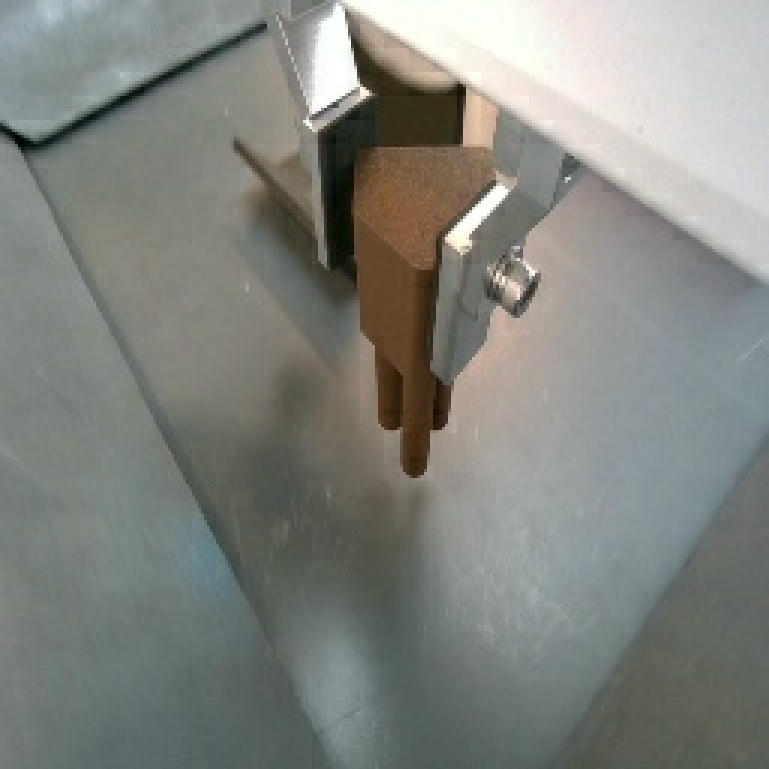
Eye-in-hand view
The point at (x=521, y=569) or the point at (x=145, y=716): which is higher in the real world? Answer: Of the point at (x=521, y=569) and the point at (x=145, y=716), the point at (x=145, y=716) is higher.
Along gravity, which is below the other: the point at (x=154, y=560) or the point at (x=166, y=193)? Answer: Of the point at (x=154, y=560) and the point at (x=166, y=193), the point at (x=166, y=193) is lower.
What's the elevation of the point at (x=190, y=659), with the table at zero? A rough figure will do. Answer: Relative to the table, the height of the point at (x=190, y=659) is 36 millimetres.
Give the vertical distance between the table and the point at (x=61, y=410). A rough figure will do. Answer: The point at (x=61, y=410) is 43 millimetres above the table.
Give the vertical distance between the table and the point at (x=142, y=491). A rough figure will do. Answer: Relative to the table, the height of the point at (x=142, y=491) is 29 millimetres.
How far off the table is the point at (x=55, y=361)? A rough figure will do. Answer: The point at (x=55, y=361) is 38 millimetres above the table.
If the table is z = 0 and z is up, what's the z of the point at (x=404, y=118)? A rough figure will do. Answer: The point at (x=404, y=118) is 35 millimetres above the table.
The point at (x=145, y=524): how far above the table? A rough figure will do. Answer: Measured up from the table, the point at (x=145, y=524) is at 32 millimetres.
